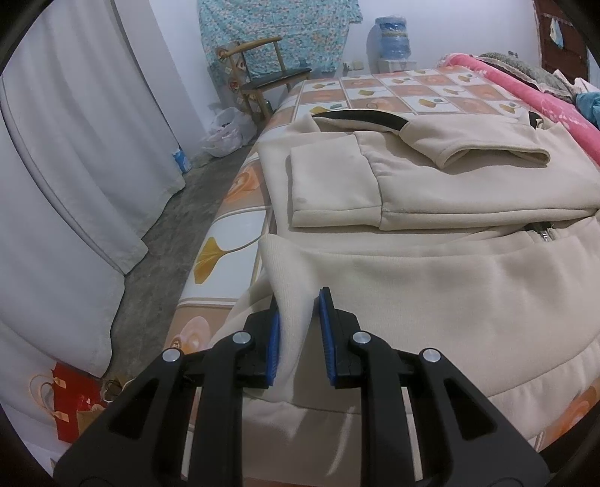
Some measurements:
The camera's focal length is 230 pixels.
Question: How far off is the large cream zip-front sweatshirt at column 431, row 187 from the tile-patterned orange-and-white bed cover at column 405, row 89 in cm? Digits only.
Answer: 37.5

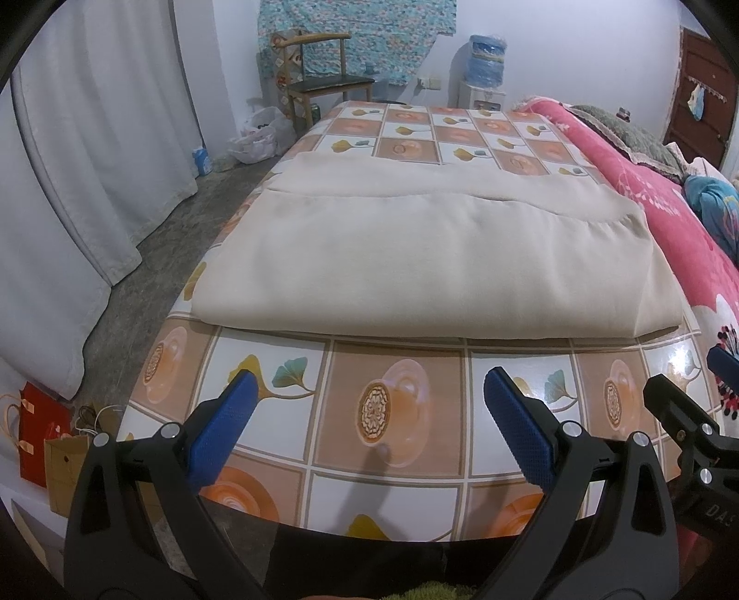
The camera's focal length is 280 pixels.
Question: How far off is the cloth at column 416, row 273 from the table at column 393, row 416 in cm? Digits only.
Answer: 9.5

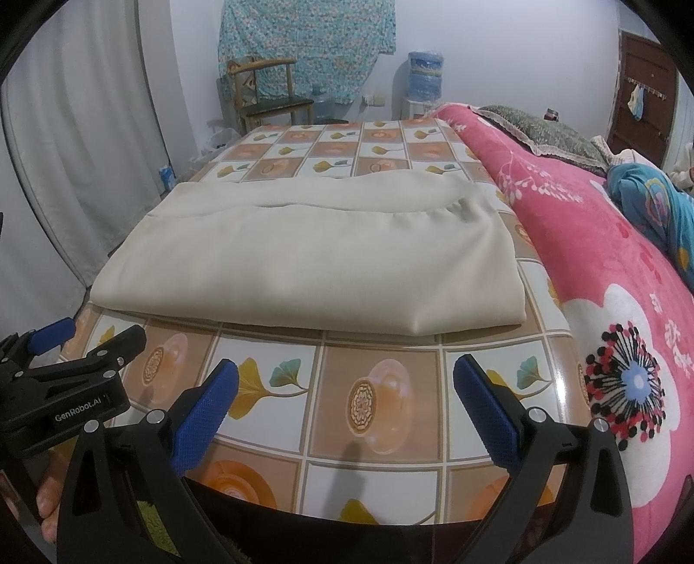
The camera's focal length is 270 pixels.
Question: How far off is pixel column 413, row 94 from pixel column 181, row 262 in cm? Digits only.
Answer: 195.7

